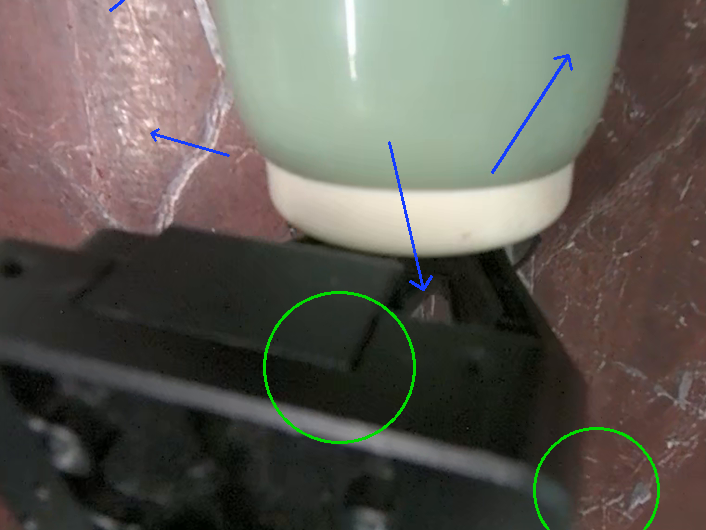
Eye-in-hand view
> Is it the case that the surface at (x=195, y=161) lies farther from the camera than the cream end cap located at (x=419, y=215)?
yes
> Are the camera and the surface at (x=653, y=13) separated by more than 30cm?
no
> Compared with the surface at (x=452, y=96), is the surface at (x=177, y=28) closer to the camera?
no
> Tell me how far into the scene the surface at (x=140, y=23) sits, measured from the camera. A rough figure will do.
approximately 16cm
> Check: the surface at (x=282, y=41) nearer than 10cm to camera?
yes
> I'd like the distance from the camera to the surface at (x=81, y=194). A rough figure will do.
approximately 18cm
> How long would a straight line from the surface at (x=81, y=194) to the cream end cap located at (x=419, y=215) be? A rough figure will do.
approximately 13cm
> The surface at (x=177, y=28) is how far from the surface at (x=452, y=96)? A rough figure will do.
approximately 11cm
